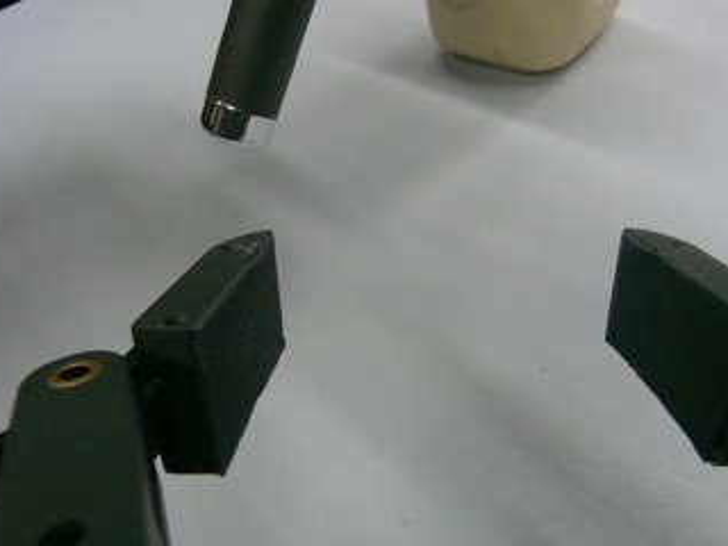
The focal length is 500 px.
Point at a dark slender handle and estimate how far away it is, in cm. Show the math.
Pixel: (265, 28)
Endpoints: (219, 53), (290, 76)
Apparent size = sqrt((290 - 219)^2 + (76 - 53)^2) = 75 px
Physical size ≈ 1.8 cm
Distance from the camera = focal length * physical size / apparent size = 500 * 1.8 / 75 = 12.0 cm
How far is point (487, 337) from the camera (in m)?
0.163
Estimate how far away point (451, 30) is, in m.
0.247
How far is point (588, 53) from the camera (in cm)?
25.3
